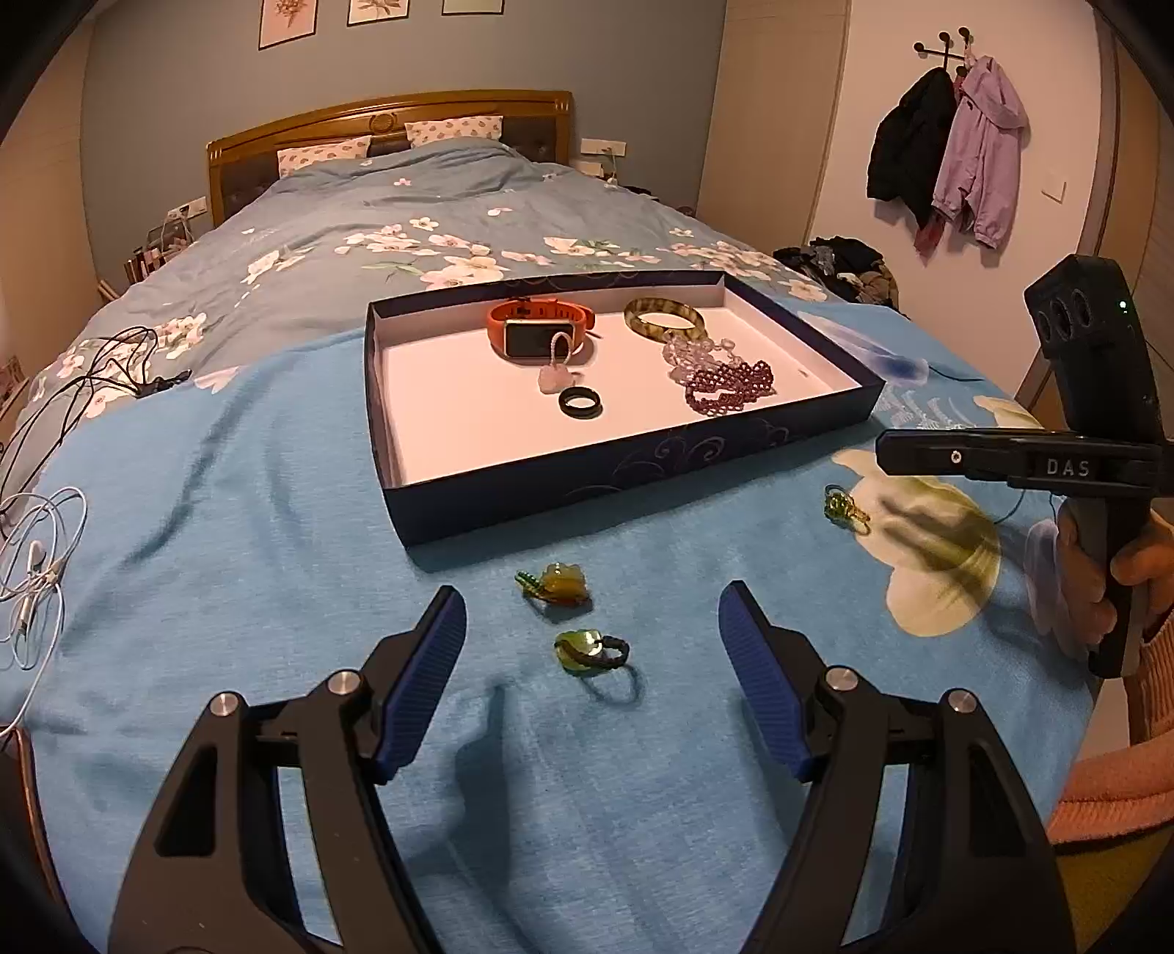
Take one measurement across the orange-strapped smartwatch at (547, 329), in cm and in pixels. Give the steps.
Real size ≈ 6.5 cm
Endpoints: (487, 329), (590, 329)
Size in pixels = 590 - 487 = 103 px
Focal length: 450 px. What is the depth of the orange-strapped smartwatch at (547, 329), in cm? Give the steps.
Distance = focal length × real size / size in pixels = 450 × 6.5 / 103 = 28.4 cm
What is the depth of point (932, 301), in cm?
123.9
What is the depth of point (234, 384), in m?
0.228
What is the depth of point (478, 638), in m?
0.144
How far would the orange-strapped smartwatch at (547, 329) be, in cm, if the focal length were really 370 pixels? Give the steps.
Distance = focal length × real size / size in pixels = 370 × 6.5 / 103 = 23.3 cm
